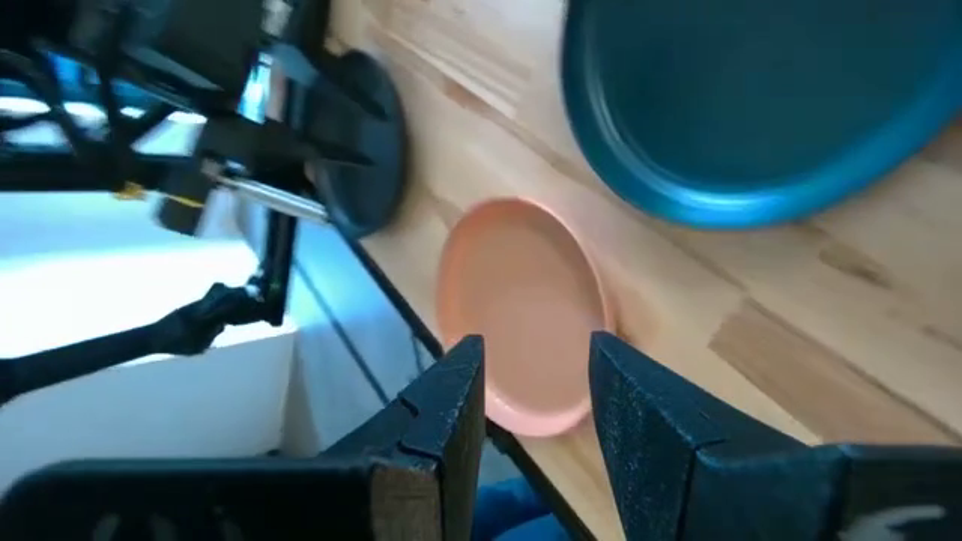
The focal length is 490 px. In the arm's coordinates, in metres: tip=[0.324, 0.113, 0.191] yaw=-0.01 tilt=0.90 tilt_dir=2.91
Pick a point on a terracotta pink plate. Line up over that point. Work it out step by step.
Terracotta pink plate: pixel (519, 283)
Going straight down, the gripper lands at: (834, 261)
Offset right in the picture: about -0.210 m
Offset up in the picture: about -0.044 m
Picture right, in the arm's axes = (cos(yaw), sin(yaw)) = (cos(-0.01), sin(-0.01)) = (1.000, -0.010)
Picture up, in the arm's axes = (-sin(yaw), cos(yaw)) = (0.010, 1.000)
Move = offset right * picture right + offset up * picture up = -0.210 * (1.000, -0.010) + (-0.044) * (0.010, 1.000) = (-0.210, -0.042) m
Target = tip + move = (0.324, 0.113) + (-0.210, -0.042) = (0.114, 0.071) m
Distance to move = sqrt((-0.210)^2 + (-0.042)^2) = 0.214 m
Lined up already (within 0.02 m)? 0.214 >= 0.02, so no
